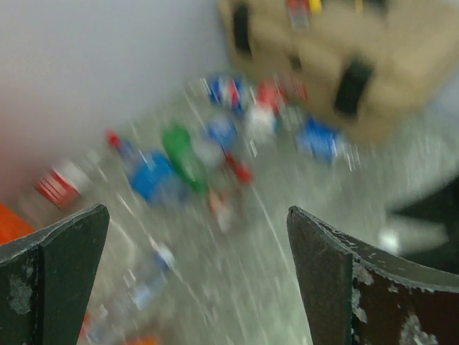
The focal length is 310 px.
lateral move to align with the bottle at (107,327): left 155 mm
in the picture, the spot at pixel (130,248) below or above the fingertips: below
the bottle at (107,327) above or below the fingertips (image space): below
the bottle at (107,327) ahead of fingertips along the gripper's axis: 38 mm
